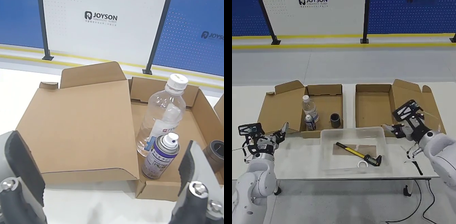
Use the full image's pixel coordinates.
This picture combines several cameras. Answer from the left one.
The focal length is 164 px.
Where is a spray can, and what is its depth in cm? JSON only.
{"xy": [161, 156], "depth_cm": 27.4}
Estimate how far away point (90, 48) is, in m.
2.220
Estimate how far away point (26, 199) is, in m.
0.081
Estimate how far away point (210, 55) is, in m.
2.147
